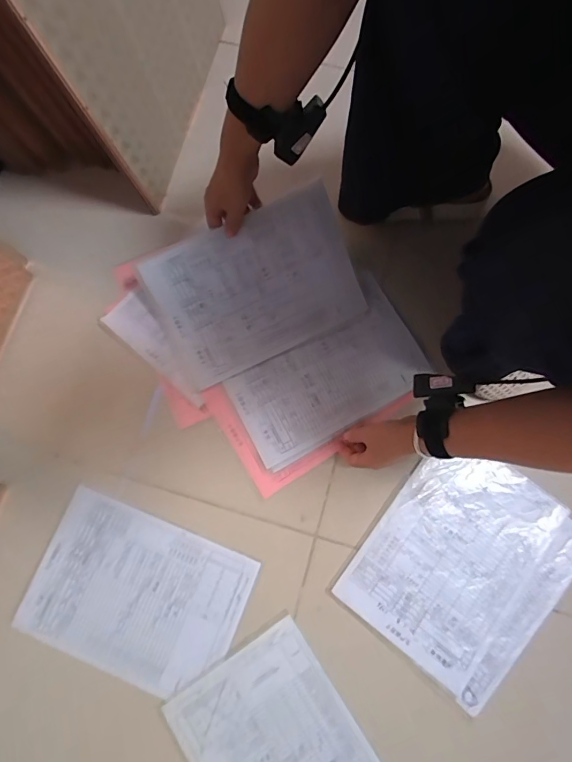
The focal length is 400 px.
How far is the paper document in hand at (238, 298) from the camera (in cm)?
60.5
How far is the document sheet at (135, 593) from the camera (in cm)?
57.0
